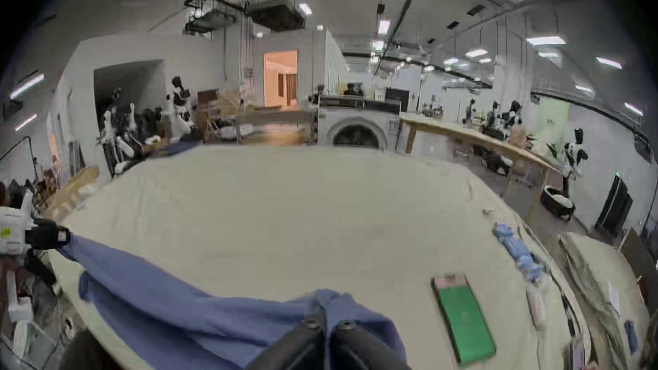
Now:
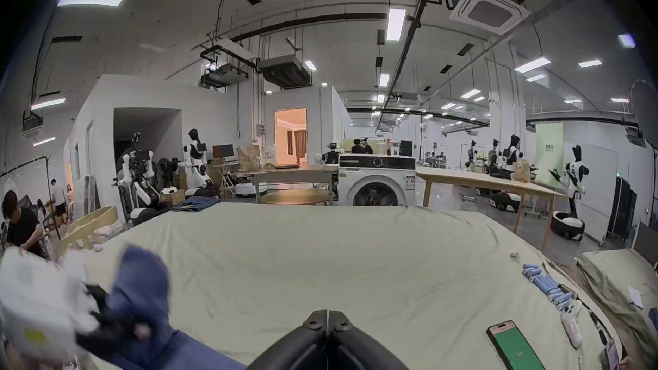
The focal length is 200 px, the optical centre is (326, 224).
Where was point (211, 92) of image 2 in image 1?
[196, 38]
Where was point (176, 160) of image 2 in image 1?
[159, 109]
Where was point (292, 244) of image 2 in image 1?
[254, 181]
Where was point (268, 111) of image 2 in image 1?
[257, 54]
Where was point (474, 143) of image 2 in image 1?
[473, 101]
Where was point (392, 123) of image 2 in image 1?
[390, 70]
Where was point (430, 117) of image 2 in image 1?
[432, 69]
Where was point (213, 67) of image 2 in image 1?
[198, 14]
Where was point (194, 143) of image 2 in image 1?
[177, 90]
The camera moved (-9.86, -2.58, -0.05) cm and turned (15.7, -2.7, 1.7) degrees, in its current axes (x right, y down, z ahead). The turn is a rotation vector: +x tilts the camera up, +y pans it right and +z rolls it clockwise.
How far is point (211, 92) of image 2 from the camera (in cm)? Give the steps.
In image 1: (196, 38)
Lens distortion: too large to triangulate
Estimated depth ≈ 433.6 cm
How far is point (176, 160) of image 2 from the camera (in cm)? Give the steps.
In image 1: (159, 109)
Lens distortion: too large to triangulate
Estimated depth ≈ 347.1 cm
